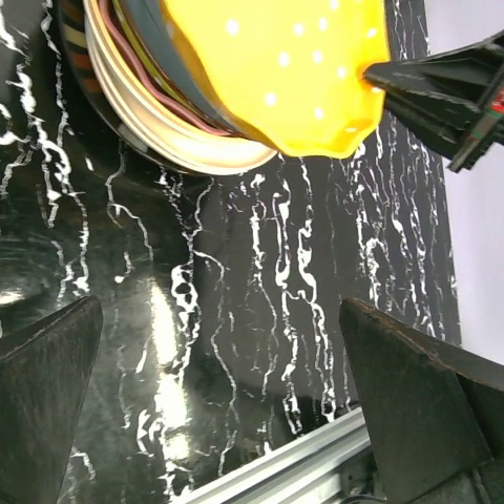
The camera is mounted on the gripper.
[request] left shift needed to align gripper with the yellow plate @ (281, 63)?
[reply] no
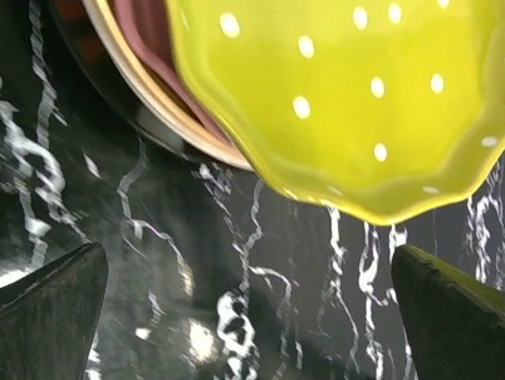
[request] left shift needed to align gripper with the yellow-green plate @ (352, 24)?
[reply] no
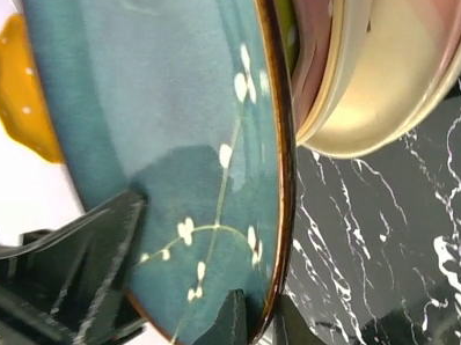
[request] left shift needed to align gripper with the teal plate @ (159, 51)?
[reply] yes
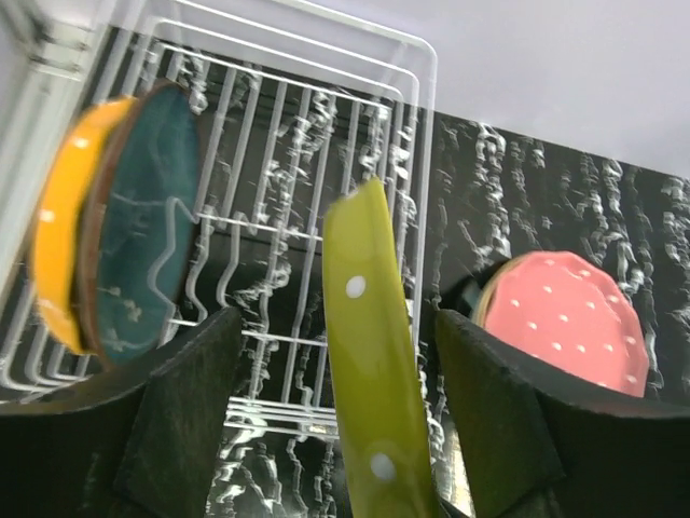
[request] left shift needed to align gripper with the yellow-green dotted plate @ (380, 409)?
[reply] no
